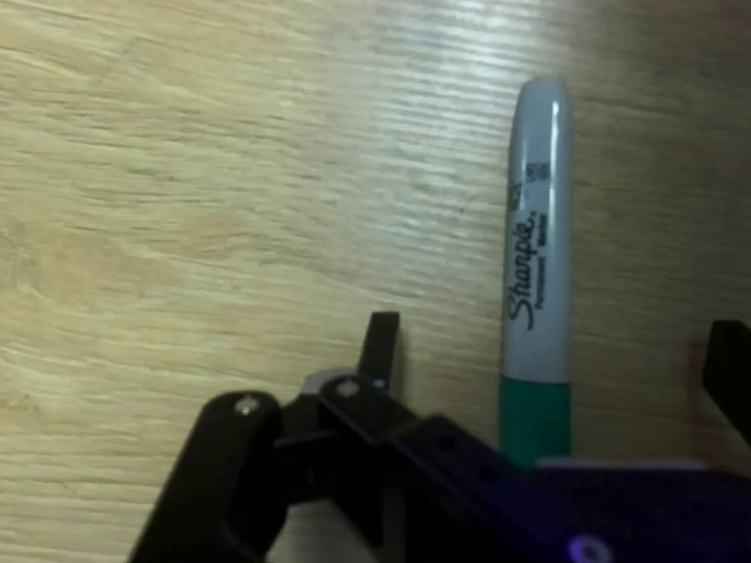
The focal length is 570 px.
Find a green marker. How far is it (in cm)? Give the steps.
Location: (535, 396)
Edges: (504, 271), (570, 272)
Span in the image = √((570 − 504)² + (272 − 271)²) = 66 px
Actual span ≈ 1.8 cm
Distance from the camera = focal length × actual span ÷ span in the image = 570 × 1.8 ÷ 66 = 15.5 cm
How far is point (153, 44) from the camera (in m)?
0.181
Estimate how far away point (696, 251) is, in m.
0.175
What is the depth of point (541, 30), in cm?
17.7
